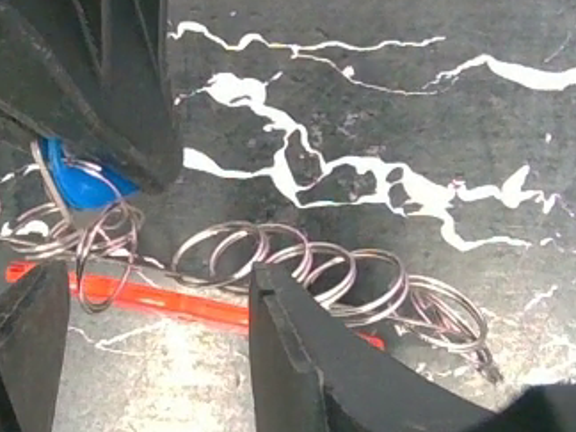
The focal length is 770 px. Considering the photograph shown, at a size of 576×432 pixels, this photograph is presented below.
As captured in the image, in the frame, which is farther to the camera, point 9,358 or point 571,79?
point 571,79

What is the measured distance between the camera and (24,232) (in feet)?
0.876

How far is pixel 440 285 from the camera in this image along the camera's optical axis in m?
0.246

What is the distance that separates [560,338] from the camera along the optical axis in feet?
0.786

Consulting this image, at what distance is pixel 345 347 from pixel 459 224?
15.5cm

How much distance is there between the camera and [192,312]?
0.837 ft

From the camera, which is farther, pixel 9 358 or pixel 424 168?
pixel 424 168

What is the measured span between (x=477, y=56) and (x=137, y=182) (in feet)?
0.465

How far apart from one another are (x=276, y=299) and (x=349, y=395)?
37mm

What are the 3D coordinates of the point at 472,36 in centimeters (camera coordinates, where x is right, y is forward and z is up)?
(5.9, 25.6, 5.8)

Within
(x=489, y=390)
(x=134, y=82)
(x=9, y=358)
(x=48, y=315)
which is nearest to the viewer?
(x=9, y=358)

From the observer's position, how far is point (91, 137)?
132 millimetres

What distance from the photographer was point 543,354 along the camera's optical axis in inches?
9.43

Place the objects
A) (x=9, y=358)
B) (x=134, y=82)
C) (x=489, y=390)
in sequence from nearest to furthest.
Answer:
(x=9, y=358) → (x=134, y=82) → (x=489, y=390)

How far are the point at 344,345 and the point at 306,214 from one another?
6.11 inches

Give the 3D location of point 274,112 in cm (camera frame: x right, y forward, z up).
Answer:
(-0.5, 26.1, 3.5)

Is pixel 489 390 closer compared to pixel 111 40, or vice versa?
pixel 111 40

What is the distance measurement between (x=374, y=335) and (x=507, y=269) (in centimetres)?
4.5

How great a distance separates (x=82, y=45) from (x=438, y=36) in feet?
0.510

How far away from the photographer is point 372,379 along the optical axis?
89 mm

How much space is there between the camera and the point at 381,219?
0.251 meters

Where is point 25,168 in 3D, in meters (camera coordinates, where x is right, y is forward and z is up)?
(-0.095, 0.271, 0.017)

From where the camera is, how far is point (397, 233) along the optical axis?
9.85 inches
